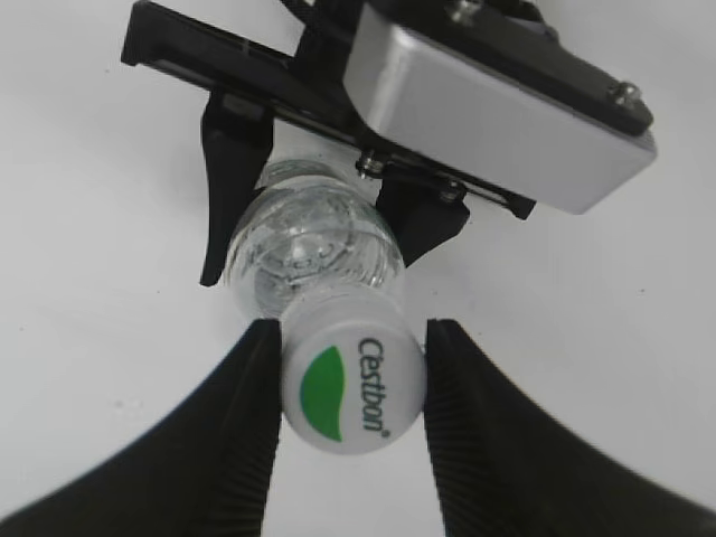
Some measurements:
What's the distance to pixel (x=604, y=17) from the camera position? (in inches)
Estimated at 11.1 in.
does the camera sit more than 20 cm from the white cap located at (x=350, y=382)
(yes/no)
no
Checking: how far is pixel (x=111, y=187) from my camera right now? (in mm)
Depth: 259 mm.
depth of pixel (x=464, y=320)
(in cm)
About 30.8 cm.
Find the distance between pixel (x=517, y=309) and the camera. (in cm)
I'd estimate 31.2 cm.
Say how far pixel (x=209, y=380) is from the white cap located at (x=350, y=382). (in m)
0.030 m or so.
